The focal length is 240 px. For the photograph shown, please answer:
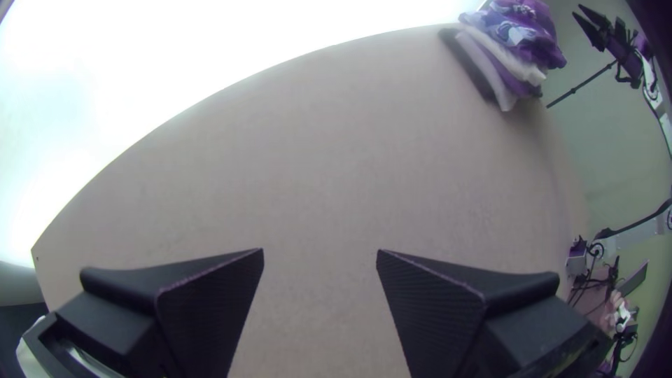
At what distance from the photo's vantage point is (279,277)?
9.52 inches

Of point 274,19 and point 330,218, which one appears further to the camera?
point 274,19

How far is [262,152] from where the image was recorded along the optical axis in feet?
0.883

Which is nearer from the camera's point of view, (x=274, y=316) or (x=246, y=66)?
(x=274, y=316)

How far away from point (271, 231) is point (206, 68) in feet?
0.807

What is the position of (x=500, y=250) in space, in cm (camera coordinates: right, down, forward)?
(28.6, 9.1, 29.6)

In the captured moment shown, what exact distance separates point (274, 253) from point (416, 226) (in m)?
0.173

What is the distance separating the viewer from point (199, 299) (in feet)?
0.200

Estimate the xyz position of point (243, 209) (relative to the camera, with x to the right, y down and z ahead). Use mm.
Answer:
(-82, 17, 252)

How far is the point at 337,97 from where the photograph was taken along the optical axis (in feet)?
0.994

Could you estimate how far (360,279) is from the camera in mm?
255

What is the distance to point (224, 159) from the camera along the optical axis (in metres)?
0.260

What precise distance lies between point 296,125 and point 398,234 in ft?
0.587

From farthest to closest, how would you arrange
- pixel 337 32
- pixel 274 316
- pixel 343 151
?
1. pixel 337 32
2. pixel 343 151
3. pixel 274 316

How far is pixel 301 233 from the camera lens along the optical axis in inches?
10.08

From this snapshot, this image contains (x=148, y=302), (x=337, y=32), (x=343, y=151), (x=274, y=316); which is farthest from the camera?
(x=337, y=32)

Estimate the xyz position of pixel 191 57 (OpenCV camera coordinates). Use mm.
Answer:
(-194, -206, 287)

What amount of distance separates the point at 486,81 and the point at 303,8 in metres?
0.373

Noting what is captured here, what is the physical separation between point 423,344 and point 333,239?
7.79 inches

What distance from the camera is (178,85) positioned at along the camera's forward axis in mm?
272

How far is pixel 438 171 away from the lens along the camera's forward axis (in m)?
0.304

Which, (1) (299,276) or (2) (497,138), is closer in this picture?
(1) (299,276)

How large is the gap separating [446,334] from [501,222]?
0.365 m
